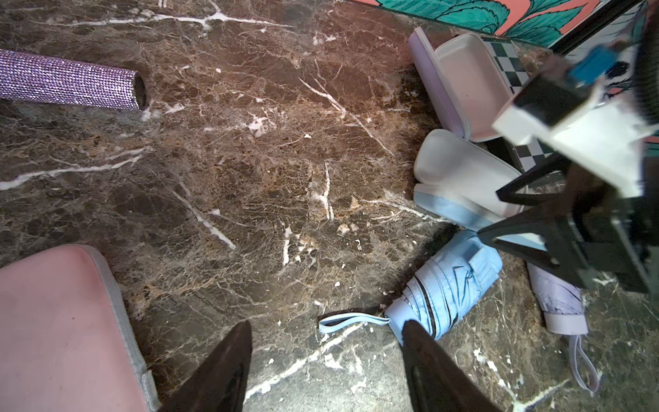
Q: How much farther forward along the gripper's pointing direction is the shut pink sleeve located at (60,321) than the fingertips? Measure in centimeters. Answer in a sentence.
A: The forward offset of the shut pink sleeve located at (60,321) from the gripper's fingertips along the gripper's axis is 4.4 cm.
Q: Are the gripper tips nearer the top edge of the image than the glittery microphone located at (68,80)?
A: No.
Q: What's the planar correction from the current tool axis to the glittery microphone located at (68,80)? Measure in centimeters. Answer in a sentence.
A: The alignment correction needed for the glittery microphone located at (68,80) in the end effector's frame is 23.3 cm left and 8.4 cm up.
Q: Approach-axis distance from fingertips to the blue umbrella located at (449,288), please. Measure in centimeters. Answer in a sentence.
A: Along the gripper's pointing direction, the blue umbrella located at (449,288) lies ahead of the fingertips by 12.6 cm.
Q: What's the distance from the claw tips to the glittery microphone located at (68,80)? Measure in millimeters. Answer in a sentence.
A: The glittery microphone located at (68,80) is located 302 mm from the end effector's fingertips.
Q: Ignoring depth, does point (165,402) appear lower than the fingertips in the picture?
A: Yes.
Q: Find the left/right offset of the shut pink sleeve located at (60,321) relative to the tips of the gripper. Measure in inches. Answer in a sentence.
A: To line the gripper up with the shut pink sleeve located at (60,321), it needs to move 7.1 in left.
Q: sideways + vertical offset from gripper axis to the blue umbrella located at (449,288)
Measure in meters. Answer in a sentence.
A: The sideways and vertical offset from the gripper's axis to the blue umbrella located at (449,288) is 0.141 m right and 0.111 m down.
